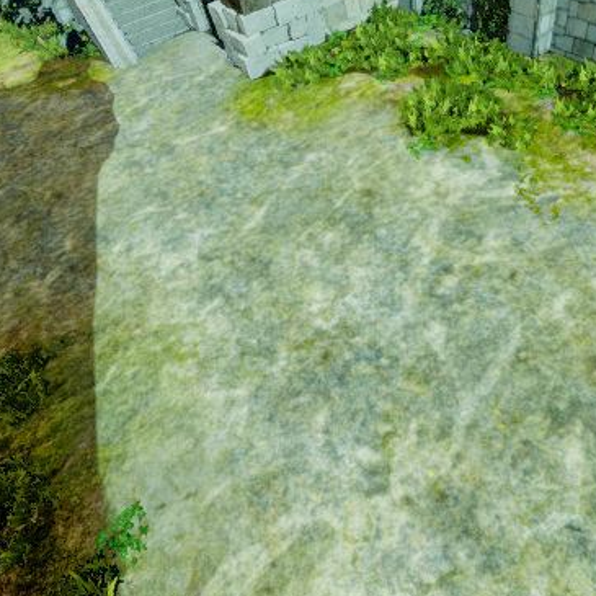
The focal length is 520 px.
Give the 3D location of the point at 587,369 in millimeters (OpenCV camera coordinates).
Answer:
(2936, 706, 5168)

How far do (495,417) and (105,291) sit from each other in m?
5.84

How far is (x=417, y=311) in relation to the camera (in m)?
6.43

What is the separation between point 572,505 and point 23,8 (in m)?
20.2

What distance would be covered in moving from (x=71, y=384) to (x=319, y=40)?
8678mm

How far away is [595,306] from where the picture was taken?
5.56 metres

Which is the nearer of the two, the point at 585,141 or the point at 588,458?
the point at 588,458

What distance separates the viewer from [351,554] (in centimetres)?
493

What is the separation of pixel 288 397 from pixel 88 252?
466 centimetres

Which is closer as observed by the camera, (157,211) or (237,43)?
(157,211)

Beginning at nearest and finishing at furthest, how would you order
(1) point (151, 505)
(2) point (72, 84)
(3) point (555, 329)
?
(3) point (555, 329) → (1) point (151, 505) → (2) point (72, 84)

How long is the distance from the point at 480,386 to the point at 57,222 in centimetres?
772

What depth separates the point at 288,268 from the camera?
7.54 m

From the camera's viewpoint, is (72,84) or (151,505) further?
(72,84)

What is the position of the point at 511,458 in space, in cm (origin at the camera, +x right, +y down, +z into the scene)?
(200, 144, 492)

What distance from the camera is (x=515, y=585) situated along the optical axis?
4.33 meters

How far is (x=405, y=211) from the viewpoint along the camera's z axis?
7.53 metres

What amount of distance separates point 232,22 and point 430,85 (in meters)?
4.66

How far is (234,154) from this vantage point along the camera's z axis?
9743 millimetres

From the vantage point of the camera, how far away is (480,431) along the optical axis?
205 inches

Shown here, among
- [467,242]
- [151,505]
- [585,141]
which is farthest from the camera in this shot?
[585,141]

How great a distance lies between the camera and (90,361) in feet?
24.2

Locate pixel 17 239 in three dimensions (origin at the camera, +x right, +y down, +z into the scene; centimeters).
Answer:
(-485, -113, 971)
